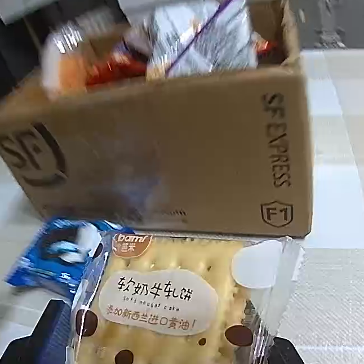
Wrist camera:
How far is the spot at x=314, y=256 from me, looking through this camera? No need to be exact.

Roughly 0.21 m from the viewpoint.

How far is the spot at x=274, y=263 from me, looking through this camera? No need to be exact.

Roughly 0.10 m from the viewpoint.

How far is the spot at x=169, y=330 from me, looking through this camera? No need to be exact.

Roughly 0.09 m from the viewpoint.

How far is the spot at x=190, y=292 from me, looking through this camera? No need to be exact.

Roughly 0.10 m from the viewpoint.

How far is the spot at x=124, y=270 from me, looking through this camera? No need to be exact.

Roughly 0.11 m from the viewpoint.

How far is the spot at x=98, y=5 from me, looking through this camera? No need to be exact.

Roughly 1.71 m from the viewpoint.

